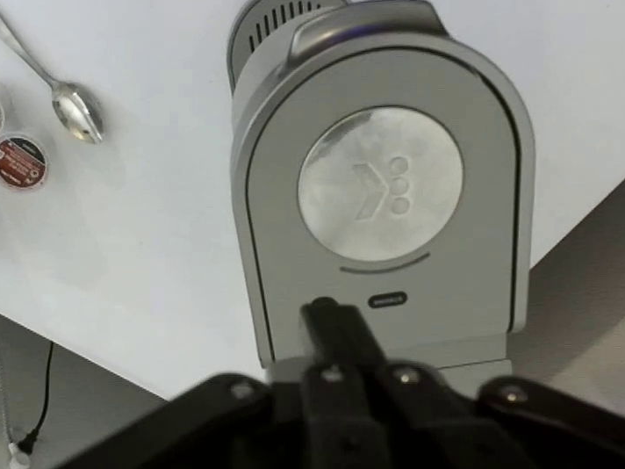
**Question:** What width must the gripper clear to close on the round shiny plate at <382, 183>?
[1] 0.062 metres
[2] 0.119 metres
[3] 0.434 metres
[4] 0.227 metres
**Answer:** [1] 0.062 metres

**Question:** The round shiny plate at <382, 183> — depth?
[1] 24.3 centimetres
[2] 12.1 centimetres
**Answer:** [1] 24.3 centimetres

